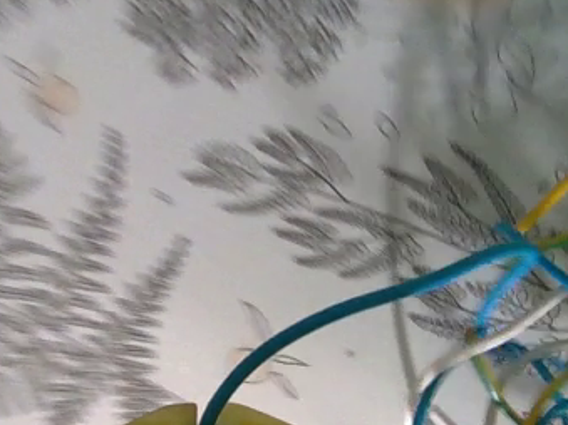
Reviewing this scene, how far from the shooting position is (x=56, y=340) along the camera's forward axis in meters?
0.145

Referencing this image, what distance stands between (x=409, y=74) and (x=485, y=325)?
0.053 metres

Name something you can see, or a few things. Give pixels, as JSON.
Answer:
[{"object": "blue cable", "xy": [354, 307]}]

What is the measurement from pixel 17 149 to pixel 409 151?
8.6cm

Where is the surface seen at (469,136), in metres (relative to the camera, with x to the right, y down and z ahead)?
(0.036, -0.015, 0.136)

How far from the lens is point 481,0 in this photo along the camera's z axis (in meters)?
0.133

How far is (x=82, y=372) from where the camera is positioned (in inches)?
5.71

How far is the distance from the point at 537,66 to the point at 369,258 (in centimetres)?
5.0

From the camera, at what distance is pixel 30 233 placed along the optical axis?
14.4cm

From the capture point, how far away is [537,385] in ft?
0.454

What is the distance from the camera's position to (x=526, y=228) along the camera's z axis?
0.136 meters

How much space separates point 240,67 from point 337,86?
0.068ft

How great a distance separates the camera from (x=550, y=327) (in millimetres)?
137

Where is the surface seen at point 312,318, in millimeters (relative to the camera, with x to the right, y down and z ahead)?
(5, 22, 136)

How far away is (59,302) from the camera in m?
0.144
